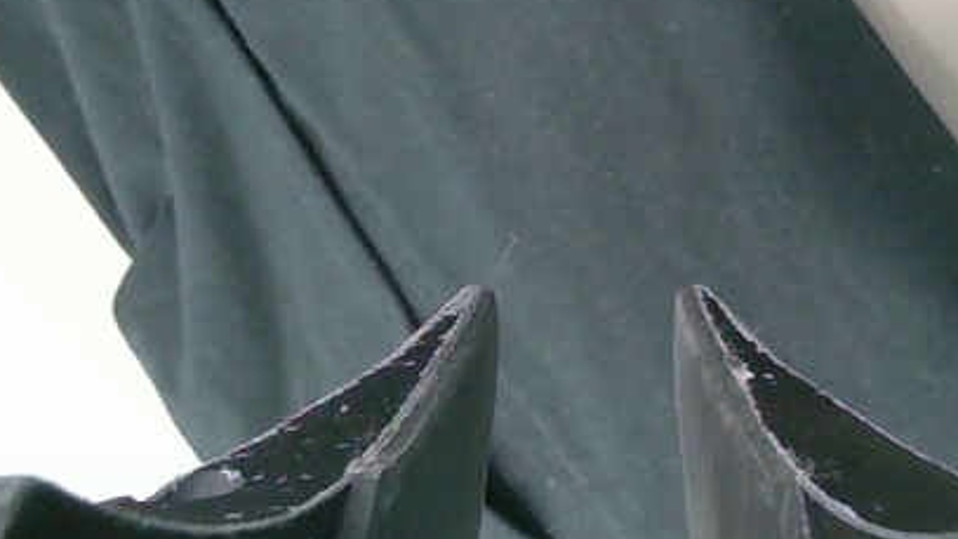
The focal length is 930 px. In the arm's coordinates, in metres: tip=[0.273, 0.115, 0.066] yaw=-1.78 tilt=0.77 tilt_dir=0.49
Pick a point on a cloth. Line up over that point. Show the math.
Cloth: pixel (514, 29)
Going straight down, the gripper lands at: (715, 215)
Error right in the picture ≈ -0.048 m
Error up in the picture ≈ 0.034 m
Picture right, in the arm's axes = (cos(yaw), sin(yaw)) = (cos(-1.78), sin(-1.78)) = (-0.208, -0.978)
Picture up, in the arm's axes = (-sin(yaw), cos(yaw)) = (0.978, -0.208)
Move = error right * picture right + error up * picture up = -0.048 * (-0.208, -0.978) + 0.034 * (0.978, -0.208) = (0.043, 0.040) m
Goal = tip + move = (0.273, 0.115) + (0.043, 0.040) = (0.316, 0.155) m
Length of the move = sqrt(0.043^2 + 0.040^2) = 0.059 m
Lined up before the move (within 0.02 m)? 0.059 >= 0.02, so no
